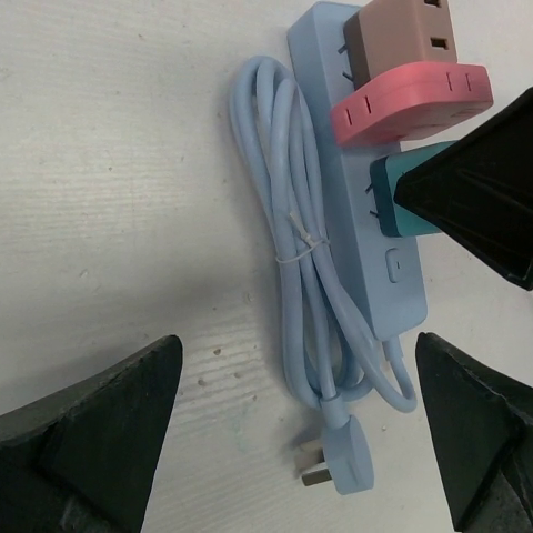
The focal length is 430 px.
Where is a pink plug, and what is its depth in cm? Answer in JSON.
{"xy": [411, 102], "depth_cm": 16.8}
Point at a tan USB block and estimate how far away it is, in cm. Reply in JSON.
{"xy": [391, 33], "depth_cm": 18.9}
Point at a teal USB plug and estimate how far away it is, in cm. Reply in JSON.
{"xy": [399, 222], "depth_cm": 21.4}
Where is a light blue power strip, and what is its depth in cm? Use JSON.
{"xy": [379, 271], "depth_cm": 22.6}
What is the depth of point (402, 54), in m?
0.188
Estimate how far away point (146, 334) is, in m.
0.183
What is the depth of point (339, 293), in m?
0.206
